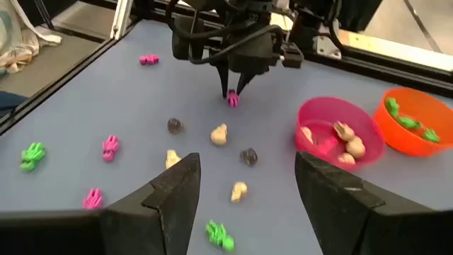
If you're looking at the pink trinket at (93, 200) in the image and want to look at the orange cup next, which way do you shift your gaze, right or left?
Right

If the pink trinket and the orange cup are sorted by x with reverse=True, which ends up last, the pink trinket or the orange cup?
The pink trinket

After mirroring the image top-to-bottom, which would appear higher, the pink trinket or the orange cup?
The pink trinket

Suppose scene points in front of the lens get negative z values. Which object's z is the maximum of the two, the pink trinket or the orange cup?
The pink trinket

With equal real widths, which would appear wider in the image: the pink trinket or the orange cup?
The pink trinket

